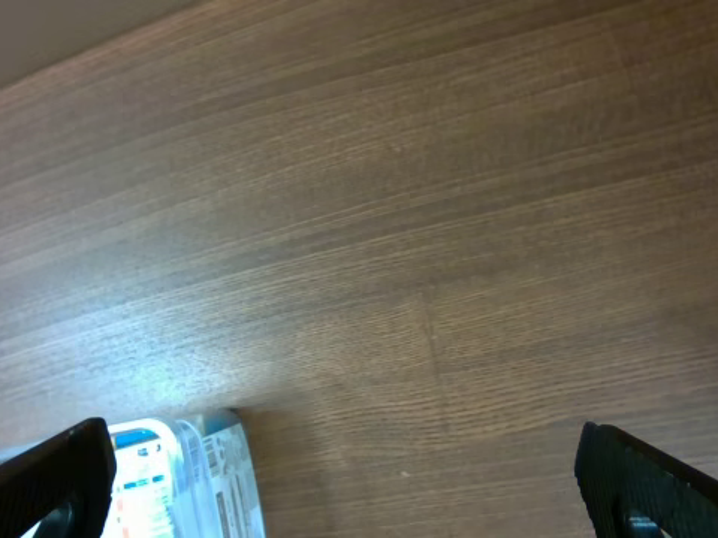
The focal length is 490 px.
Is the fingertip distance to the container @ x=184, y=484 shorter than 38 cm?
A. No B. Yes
B. Yes
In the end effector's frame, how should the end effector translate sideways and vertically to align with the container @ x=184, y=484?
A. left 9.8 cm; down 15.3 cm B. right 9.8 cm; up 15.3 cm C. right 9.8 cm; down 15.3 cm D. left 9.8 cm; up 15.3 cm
A. left 9.8 cm; down 15.3 cm
